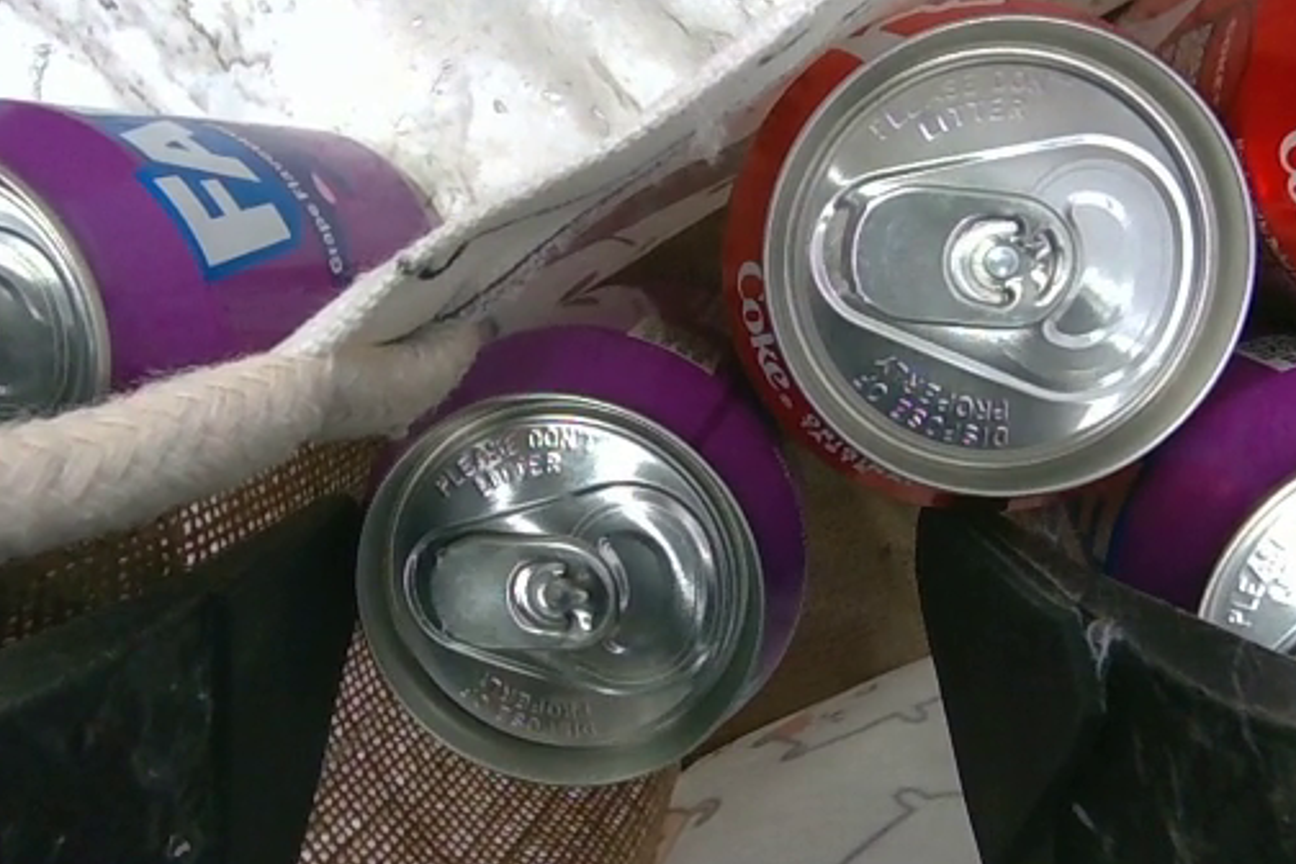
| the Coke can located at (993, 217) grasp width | 2 inches |
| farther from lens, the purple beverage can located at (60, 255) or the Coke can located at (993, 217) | The purple beverage can |
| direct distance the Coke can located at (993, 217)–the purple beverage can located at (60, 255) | 5 inches |
